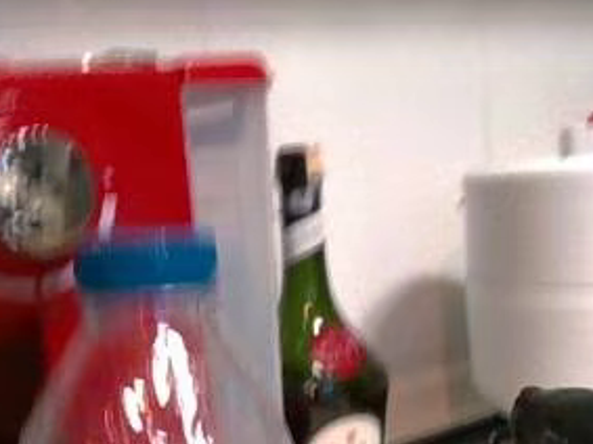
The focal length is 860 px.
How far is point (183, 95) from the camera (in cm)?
35.1
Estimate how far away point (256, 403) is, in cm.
18.3
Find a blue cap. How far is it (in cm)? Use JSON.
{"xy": [139, 258], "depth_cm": 16.6}
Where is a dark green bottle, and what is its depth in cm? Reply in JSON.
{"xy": [336, 384], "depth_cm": 54.2}
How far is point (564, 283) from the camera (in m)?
0.51
